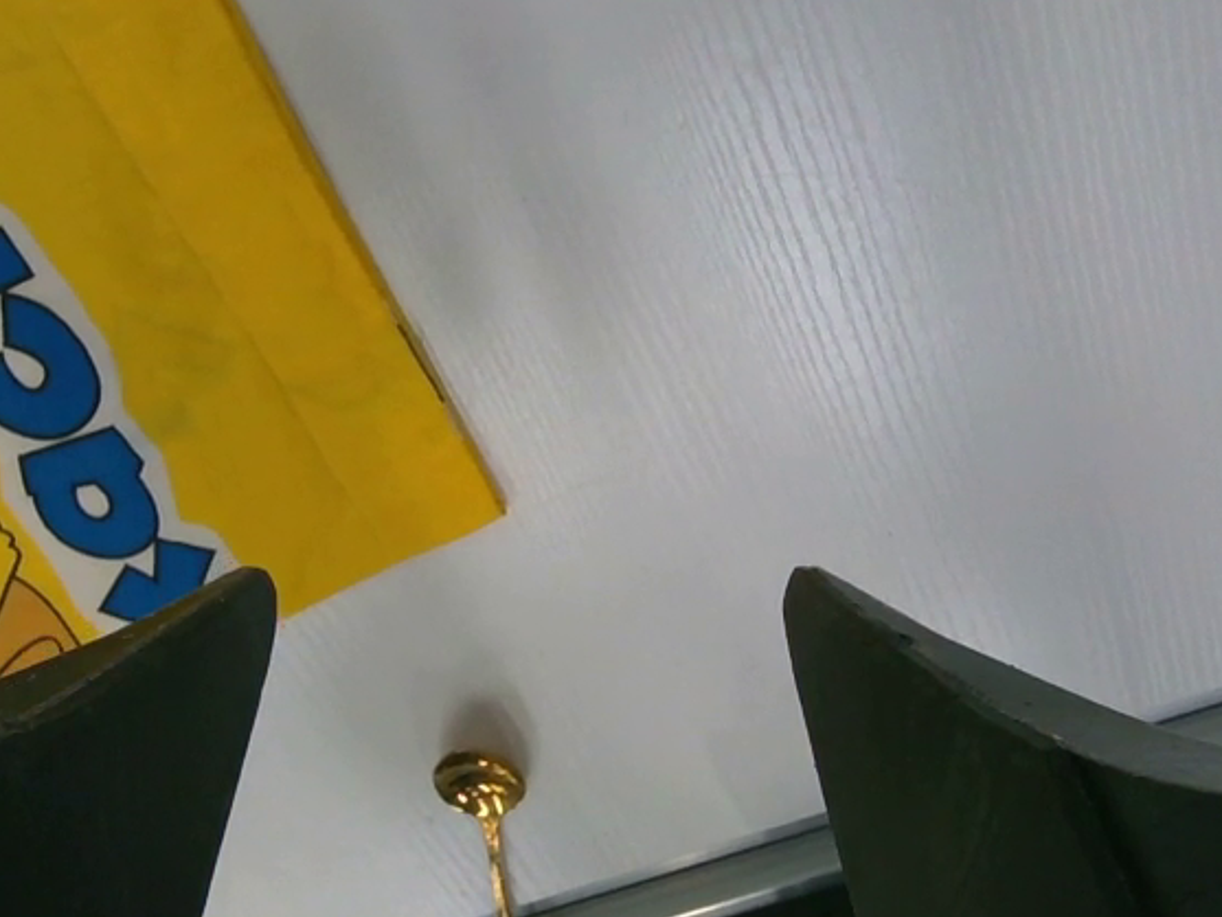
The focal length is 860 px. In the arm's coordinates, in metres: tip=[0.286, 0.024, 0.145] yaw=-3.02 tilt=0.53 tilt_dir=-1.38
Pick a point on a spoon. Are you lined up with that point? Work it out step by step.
Spoon: at (485, 795)
Going straight down, the gripper lands at: (549, 389)
Offset right in the picture ≈ -0.022 m
Offset up in the picture ≈ -0.157 m
Picture right, in the arm's axes = (cos(yaw), sin(yaw)) = (cos(-3.02), sin(-3.02)) = (-0.993, -0.121)
Picture up, in the arm's axes = (-sin(yaw), cos(yaw)) = (0.121, -0.993)
Move = offset right · picture right + offset up · picture up = -0.022 · (-0.993, -0.121) + (-0.157) · (0.121, -0.993) = (0.003, 0.159) m
Goal = tip + move = (0.286, 0.024) + (0.003, 0.159) = (0.289, 0.183) m
Length of the move = √(0.003² + 0.159²) = 0.159 m
Lined up (within 0.02 m)? 0.159 ≥ 0.02, so no
